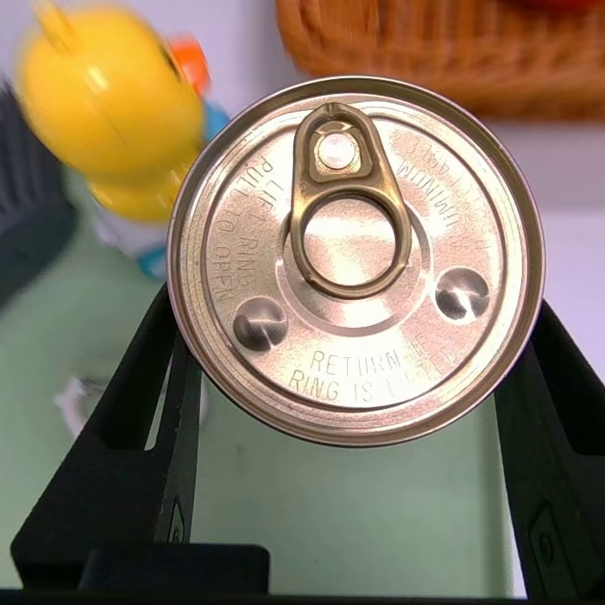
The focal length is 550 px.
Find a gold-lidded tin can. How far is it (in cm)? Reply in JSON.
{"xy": [357, 259], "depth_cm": 10.0}
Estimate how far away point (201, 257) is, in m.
0.103
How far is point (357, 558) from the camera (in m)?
0.225
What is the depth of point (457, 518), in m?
0.225
